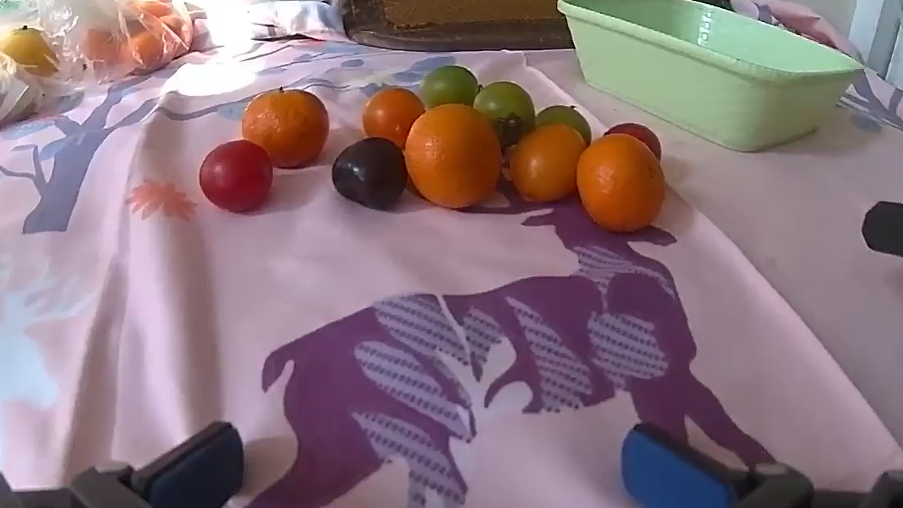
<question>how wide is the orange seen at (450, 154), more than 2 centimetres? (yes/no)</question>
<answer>Yes</answer>
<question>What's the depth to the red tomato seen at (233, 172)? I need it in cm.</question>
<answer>Around 22.5 centimetres</answer>
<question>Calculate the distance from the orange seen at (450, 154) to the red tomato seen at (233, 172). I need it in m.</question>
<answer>Around 0.085 metres</answer>
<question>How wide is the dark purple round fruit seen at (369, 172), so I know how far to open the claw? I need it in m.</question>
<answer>Around 0.029 metres</answer>
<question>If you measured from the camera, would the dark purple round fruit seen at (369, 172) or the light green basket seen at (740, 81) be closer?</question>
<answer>The dark purple round fruit</answer>
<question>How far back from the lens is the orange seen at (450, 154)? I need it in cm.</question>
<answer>Around 22.1 centimetres</answer>
